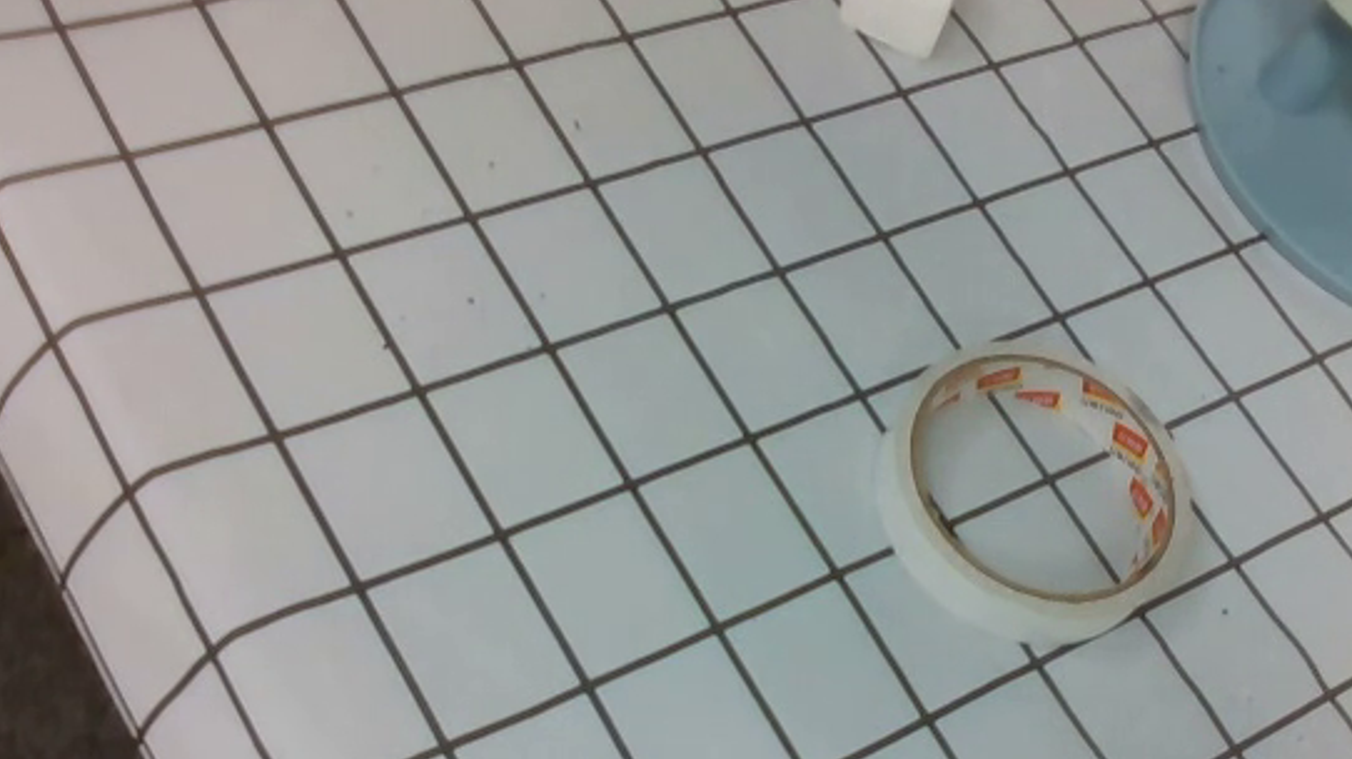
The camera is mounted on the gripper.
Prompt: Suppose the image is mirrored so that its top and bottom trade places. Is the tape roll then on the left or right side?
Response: Right

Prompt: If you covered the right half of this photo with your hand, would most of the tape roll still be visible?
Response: No

